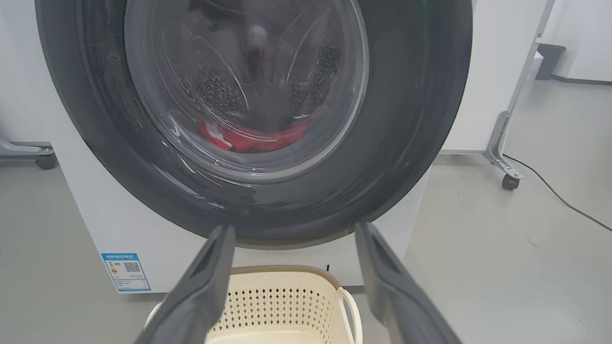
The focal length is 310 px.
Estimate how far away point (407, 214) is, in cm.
53.0
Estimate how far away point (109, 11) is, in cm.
35.6
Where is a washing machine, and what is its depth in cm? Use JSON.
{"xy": [257, 75], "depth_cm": 45.4}
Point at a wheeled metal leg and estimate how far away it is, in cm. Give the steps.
Pixel: (493, 155)
Endpoints: (495, 125), (508, 189)
Span in the image = √((508 - 495)² + (189 - 125)²) = 65 px
Real span ≈ 22.9 cm
Distance from the camera = focal length × real span / span in the image = 310 × 22.9 / 65 = 109.2 cm
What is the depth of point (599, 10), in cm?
206.5
